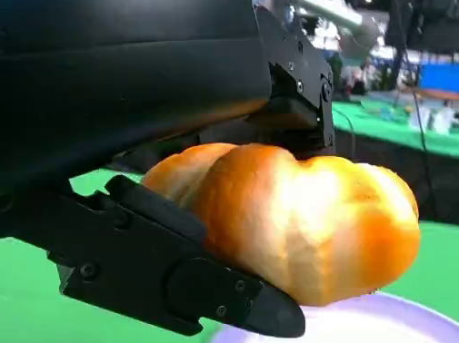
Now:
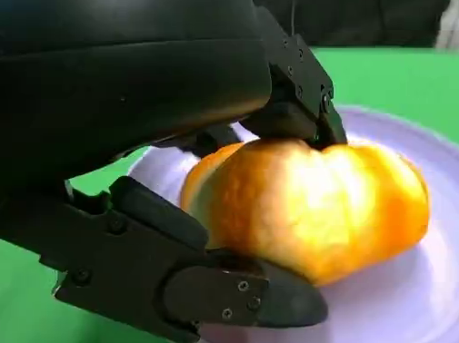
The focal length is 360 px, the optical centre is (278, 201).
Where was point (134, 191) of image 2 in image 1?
on the gripper
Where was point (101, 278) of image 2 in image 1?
on the gripper
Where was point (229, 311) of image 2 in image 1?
on the gripper
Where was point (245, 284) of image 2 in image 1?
on the gripper
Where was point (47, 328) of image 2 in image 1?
out of view
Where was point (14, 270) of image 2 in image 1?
out of view
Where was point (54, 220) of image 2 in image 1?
on the gripper
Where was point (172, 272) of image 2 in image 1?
on the gripper
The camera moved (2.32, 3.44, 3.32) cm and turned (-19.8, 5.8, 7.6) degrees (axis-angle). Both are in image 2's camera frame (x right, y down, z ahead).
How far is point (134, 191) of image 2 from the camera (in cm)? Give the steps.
In image 1: it moves with the camera, so can't triangulate
Estimated depth ≈ 8.3 cm
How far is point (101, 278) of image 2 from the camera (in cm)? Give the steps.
In image 1: it moves with the camera, so can't triangulate
Estimated depth ≈ 7.8 cm
